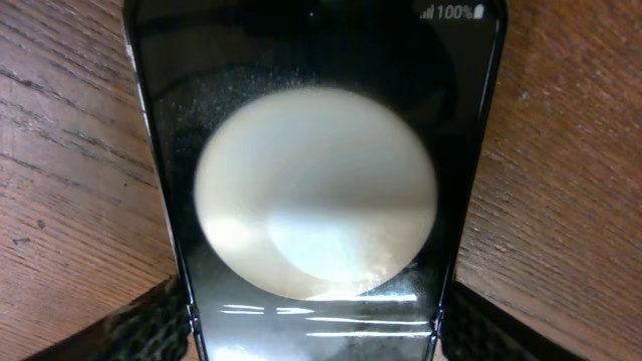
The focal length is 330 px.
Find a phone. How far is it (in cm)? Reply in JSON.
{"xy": [224, 51], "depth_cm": 6.2}
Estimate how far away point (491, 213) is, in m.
0.09
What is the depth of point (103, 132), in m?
0.08
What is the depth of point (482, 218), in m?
0.09
